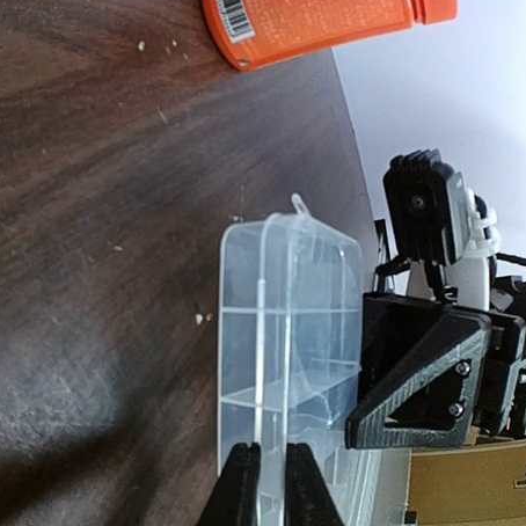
Determine the axial distance between the fingertips and the orange bottle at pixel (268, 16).
[A] 10.9 cm [B] 3.7 cm [C] 2.2 cm [D] 6.4 cm
[A] 10.9 cm

The gripper should point straight at the orange bottle. How far must it move in each in-plane direction?
[A] left by 0.2 cm, up by 12.1 cm [B] left by 0.2 cm, down by 12.1 cm
[A] left by 0.2 cm, up by 12.1 cm

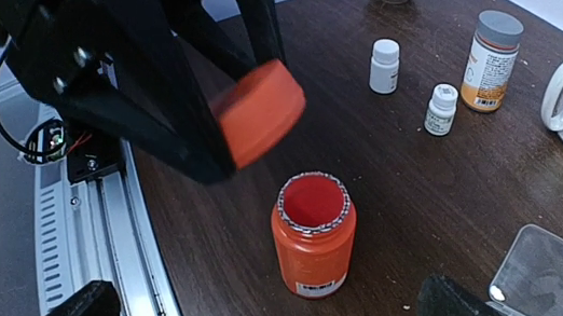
Determine the axial distance between the fingertips and the cap at pixel (500, 30).
[A] 25.2 cm [B] 39.9 cm [C] 16.0 cm
[A] 25.2 cm

The gripper should point straight at the cap at pixel (500, 30). How far must it move in each in-plane direction?
[A] right by 23.6 cm, down by 3.6 cm [B] left by 23.6 cm, up by 3.6 cm [C] left by 23.6 cm, down by 3.6 cm [D] right by 23.6 cm, up by 3.6 cm
[D] right by 23.6 cm, up by 3.6 cm

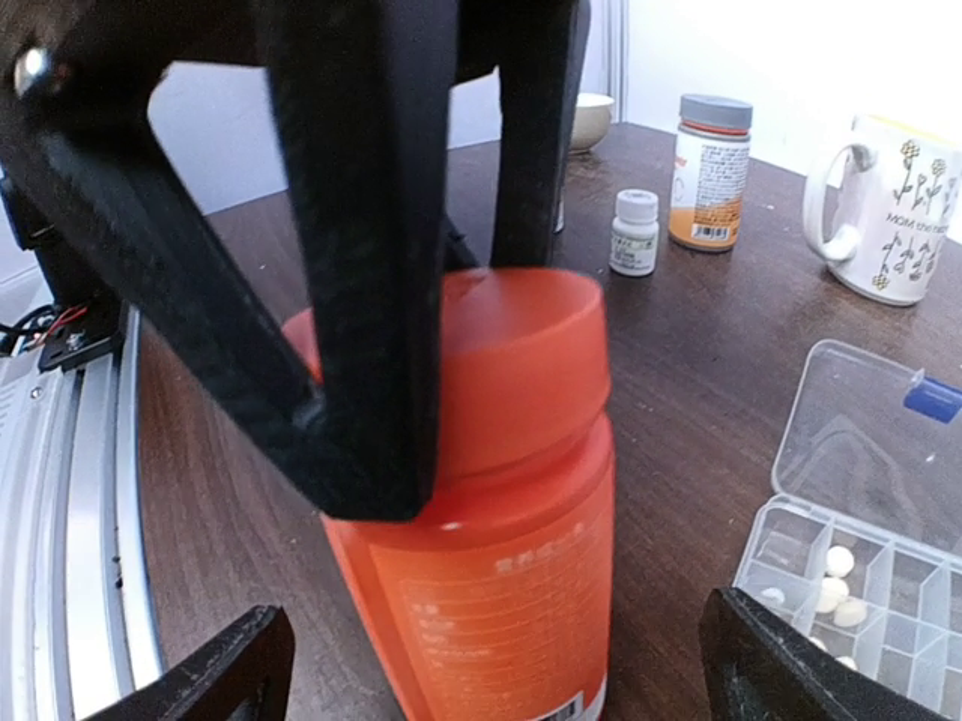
Determine the axial distance between the fingertips and the cap at pixel (726, 113).
[A] 6.7 cm [B] 25.5 cm [C] 13.1 cm [D] 49.9 cm
[B] 25.5 cm

The gripper should point straight at the orange bottle. How far must it move in each in-plane direction?
[A] left by 0.2 cm, up by 2.9 cm [B] left by 0.2 cm, down by 2.9 cm
[A] left by 0.2 cm, up by 2.9 cm

